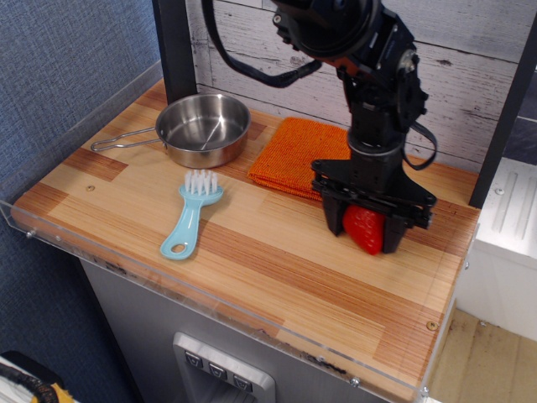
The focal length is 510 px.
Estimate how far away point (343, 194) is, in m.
0.423
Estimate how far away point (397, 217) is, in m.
0.395
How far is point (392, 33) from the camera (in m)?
0.288
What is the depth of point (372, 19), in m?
0.252
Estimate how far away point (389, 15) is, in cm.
28.0
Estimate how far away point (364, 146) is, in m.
0.364
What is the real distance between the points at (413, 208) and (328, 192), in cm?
6.8
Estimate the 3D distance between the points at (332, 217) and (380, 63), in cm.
17.3
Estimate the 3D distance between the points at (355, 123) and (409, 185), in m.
0.073
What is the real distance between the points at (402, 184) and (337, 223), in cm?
7.0
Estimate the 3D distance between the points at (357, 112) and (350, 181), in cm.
6.5
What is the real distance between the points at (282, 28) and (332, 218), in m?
0.196
